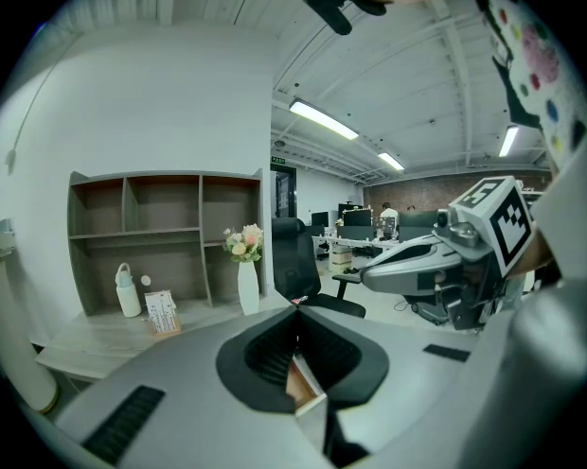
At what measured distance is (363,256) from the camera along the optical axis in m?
3.951

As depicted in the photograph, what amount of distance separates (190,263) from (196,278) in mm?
78

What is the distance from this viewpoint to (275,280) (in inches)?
41.01

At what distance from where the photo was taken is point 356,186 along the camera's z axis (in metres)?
4.959

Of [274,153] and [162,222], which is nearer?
[162,222]

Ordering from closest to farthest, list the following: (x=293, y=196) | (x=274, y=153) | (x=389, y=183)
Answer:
(x=274, y=153) → (x=293, y=196) → (x=389, y=183)

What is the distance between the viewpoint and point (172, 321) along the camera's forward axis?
34.4cm

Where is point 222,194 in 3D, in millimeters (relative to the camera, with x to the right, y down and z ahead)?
(-341, -193, 627)

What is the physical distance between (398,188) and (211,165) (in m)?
5.319

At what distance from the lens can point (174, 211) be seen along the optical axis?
0.520 metres

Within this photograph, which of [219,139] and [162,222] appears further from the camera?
[219,139]

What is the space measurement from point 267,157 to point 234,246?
57.3 centimetres

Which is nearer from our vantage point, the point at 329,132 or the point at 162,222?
the point at 162,222

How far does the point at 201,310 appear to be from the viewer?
488 mm

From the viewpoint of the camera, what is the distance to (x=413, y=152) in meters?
2.627

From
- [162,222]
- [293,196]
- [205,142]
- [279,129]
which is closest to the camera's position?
[162,222]

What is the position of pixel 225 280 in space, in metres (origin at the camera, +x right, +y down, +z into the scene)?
(-0.339, 0.230, 0.658)

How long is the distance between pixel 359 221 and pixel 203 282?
7.824 feet

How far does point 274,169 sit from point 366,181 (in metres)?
3.516

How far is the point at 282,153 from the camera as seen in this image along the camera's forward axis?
318.8 cm

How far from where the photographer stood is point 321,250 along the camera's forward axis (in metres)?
4.116

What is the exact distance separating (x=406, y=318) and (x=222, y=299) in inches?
73.58

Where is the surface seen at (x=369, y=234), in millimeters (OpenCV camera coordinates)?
(1234, -9, 2150)
